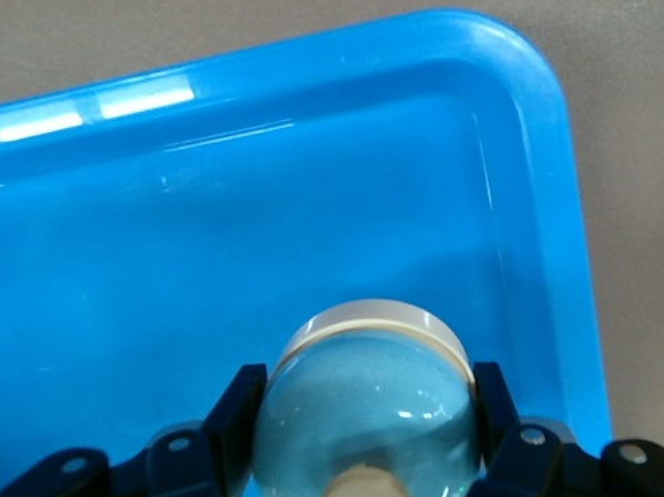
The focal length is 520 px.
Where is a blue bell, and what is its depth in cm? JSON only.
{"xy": [368, 404], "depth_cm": 11.8}
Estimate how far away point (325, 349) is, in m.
0.129
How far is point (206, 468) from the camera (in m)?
0.102
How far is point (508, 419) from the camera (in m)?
0.122
